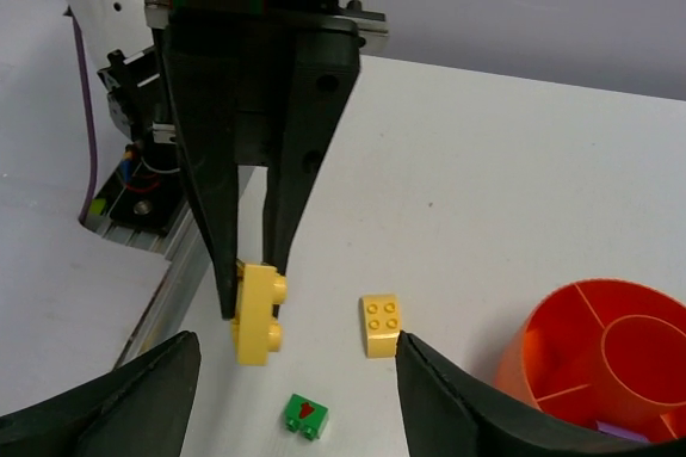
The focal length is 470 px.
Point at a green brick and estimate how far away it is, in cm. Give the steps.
Location: (304, 415)
Opposite edges: (285, 409), (323, 425)
Apparent span = sqrt((323 - 285)^2 + (425 - 409)^2) = 41 px
Actual span: about 3.3 cm
Depth = focal length * actual span / apparent span = 470 * 3.3 / 41 = 37.8 cm
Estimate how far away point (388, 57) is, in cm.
68.9
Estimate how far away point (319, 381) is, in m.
0.417
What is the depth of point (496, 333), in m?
0.435
